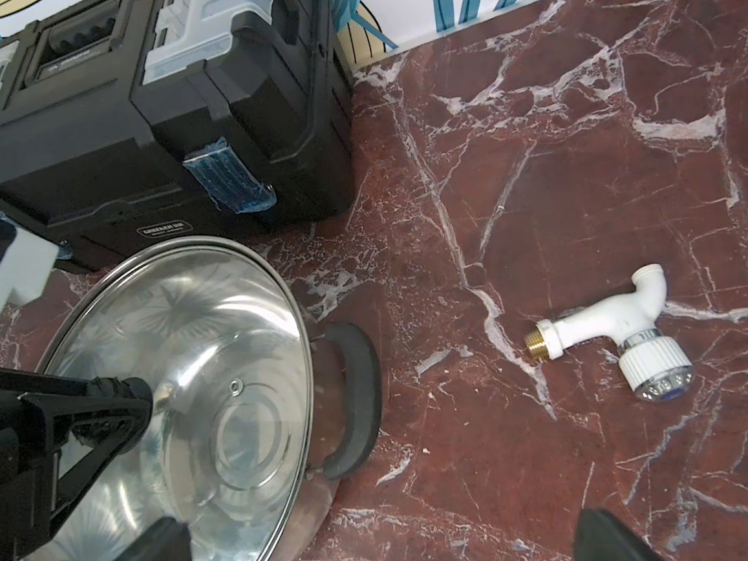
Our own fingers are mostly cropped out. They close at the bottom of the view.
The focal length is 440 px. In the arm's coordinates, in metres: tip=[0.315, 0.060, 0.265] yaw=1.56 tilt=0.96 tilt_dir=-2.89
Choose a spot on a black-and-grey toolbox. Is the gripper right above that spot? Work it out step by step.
Black-and-grey toolbox: pixel (143, 104)
Where the gripper would land: (499, 517)
Gap right in the picture ≈ -0.219 m
Gap up in the picture ≈ 0.262 m
Picture right, in the arm's axes = (cos(yaw), sin(yaw)) = (cos(1.56), sin(1.56)) = (0.011, 1.000)
Picture up, in the arm's axes = (-sin(yaw), cos(yaw)) = (-1.000, 0.011)
Move = gap right * picture right + gap up * picture up = -0.219 * (0.011, 1.000) + 0.262 * (-1.000, 0.011) = (-0.264, -0.216) m
Goal = tip + move = (0.315, 0.060) + (-0.264, -0.216) = (0.051, -0.156) m
Distance to move = sqrt((-0.264)^2 + (-0.216)^2) = 0.341 m
Lined up (within 0.02 m)? 0.341 >= 0.02, so no
